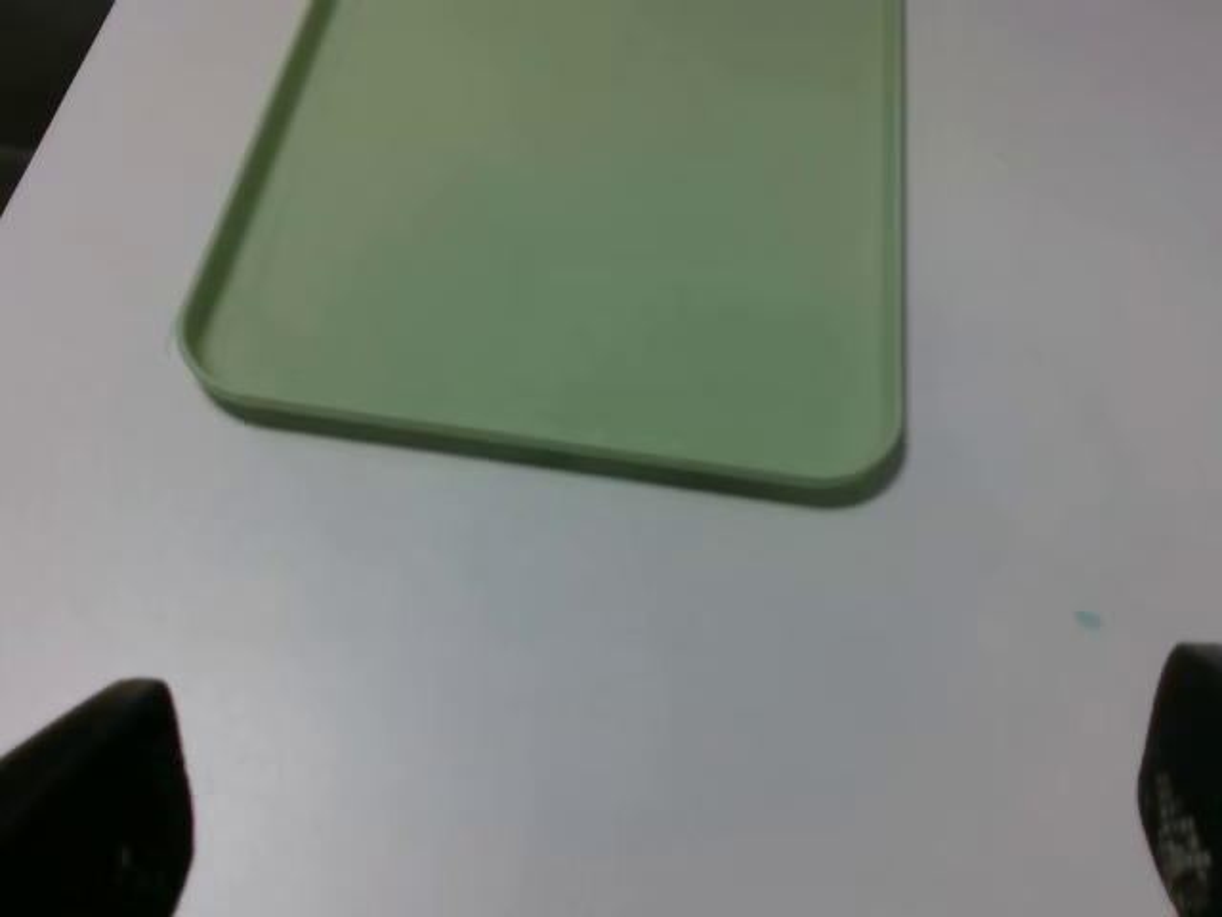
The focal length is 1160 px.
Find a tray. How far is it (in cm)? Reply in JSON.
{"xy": [573, 232], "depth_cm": 46.3}
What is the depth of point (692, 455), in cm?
41.1
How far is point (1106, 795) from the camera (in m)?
0.360
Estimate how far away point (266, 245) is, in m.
0.452
